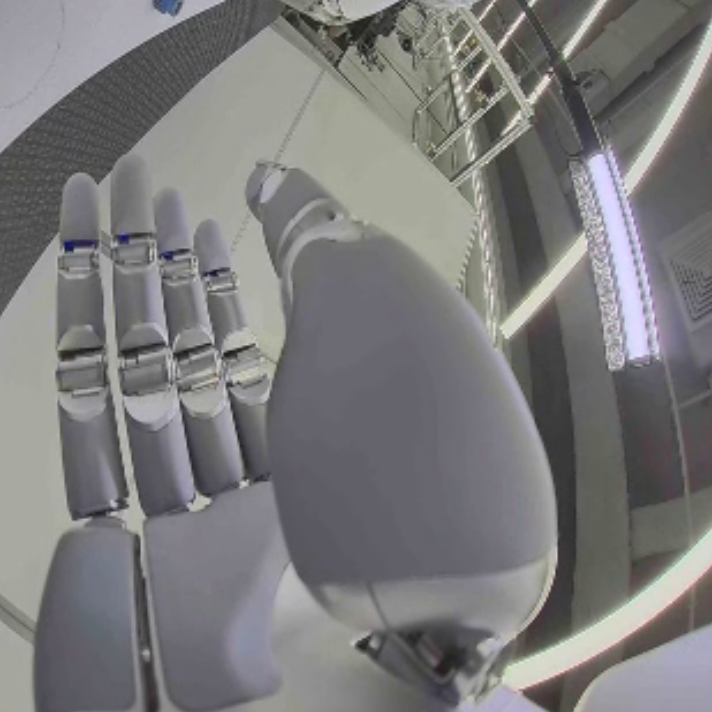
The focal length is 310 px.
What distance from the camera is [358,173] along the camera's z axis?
1065mm

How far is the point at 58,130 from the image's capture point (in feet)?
0.436

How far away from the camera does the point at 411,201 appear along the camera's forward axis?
1.176 metres

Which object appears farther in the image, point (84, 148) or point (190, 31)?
point (190, 31)

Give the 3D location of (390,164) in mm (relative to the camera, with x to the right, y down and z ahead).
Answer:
(149, -584, 1108)

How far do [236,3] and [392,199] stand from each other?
2.989ft

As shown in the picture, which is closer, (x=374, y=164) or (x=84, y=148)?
(x=84, y=148)

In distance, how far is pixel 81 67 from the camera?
0.389 feet

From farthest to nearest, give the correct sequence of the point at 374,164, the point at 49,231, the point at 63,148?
the point at 374,164 → the point at 49,231 → the point at 63,148

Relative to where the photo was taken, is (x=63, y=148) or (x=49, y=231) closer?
(x=63, y=148)

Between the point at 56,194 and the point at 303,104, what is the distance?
953mm

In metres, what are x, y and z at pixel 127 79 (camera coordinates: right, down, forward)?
(-0.206, -0.201, 0.184)

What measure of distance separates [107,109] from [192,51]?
6.43 inches

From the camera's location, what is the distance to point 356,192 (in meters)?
1.077

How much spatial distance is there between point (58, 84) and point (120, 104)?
111mm

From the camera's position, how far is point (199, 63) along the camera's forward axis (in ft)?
1.044

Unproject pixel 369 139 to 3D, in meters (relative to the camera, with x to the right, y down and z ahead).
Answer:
(0.070, -0.647, 1.056)

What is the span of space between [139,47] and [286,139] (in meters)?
0.817

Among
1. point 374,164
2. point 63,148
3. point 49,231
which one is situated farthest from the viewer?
point 374,164

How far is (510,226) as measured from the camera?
7.856ft

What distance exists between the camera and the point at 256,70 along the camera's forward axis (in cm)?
78.8

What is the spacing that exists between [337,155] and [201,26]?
0.818 metres

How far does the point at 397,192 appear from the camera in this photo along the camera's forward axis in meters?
1.144
